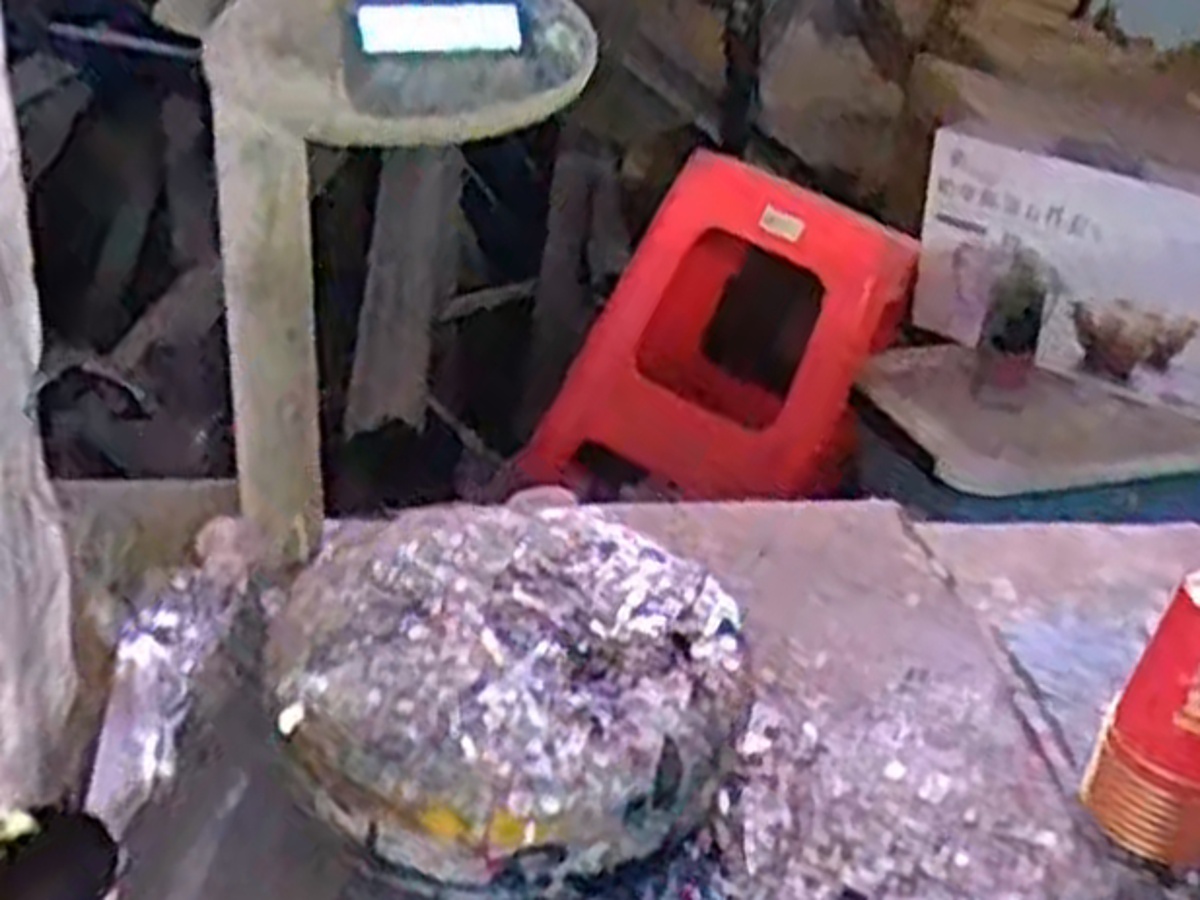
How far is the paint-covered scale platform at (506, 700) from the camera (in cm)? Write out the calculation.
Opposite edges: (264, 694), (751, 694)
Actual size ≈ 24.0 cm
Size in pixels = 751 − 264 = 487 px
Focal length ≈ 1550 px
Depth = focal length × actual size / size in pixels = 1550 × 24.0 / 487 = 76.4 cm
